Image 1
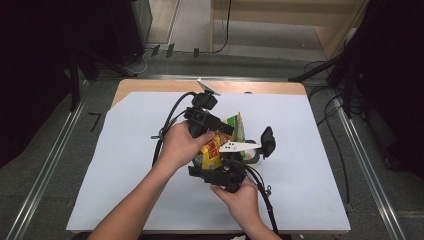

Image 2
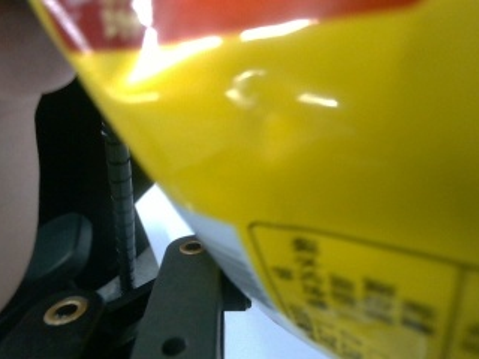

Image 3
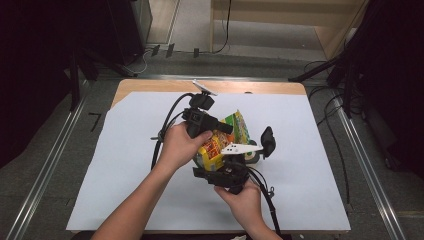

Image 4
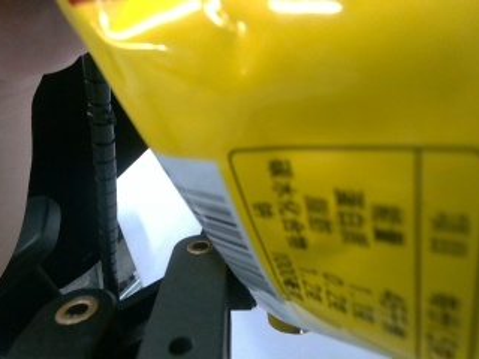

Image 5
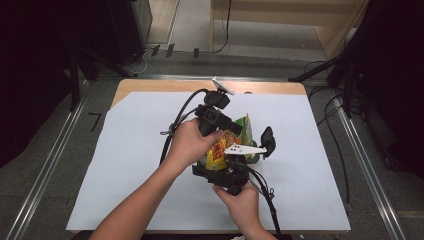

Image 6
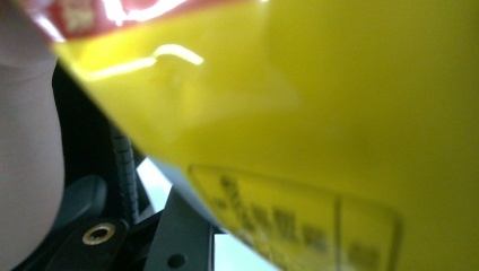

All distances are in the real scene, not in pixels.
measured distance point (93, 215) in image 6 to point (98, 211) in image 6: 0.7 centimeters.
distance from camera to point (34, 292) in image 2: 28.2 centimeters.
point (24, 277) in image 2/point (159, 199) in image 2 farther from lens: Point (159, 199) in image 2.
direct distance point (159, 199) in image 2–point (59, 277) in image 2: 15.1 centimeters.
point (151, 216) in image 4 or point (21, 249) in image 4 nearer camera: Point (21, 249) in image 4.
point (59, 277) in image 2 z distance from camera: 28.8 centimeters.
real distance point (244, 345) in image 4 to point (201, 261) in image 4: 15.0 centimeters.
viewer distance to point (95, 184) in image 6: 31.3 centimeters.
